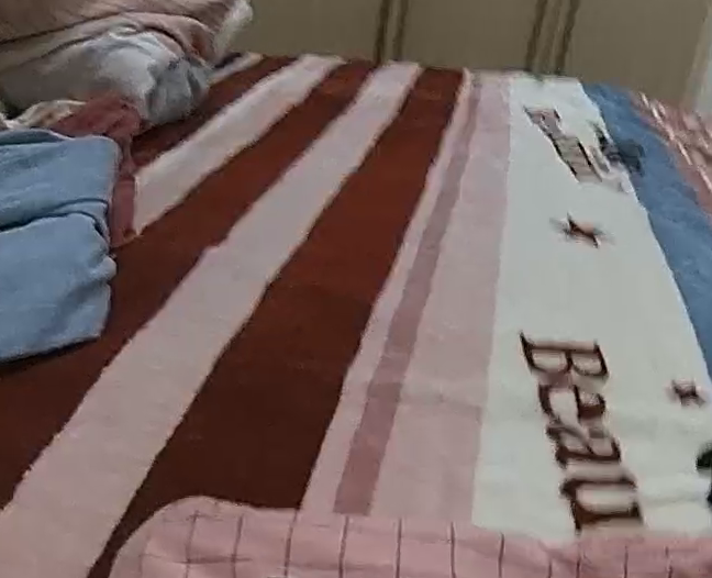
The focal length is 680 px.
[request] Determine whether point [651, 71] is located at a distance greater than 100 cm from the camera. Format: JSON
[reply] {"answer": true}
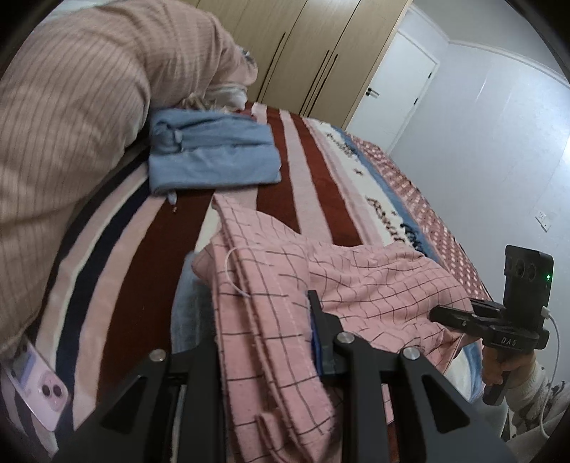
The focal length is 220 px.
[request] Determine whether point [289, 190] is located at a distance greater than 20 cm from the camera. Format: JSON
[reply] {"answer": true}
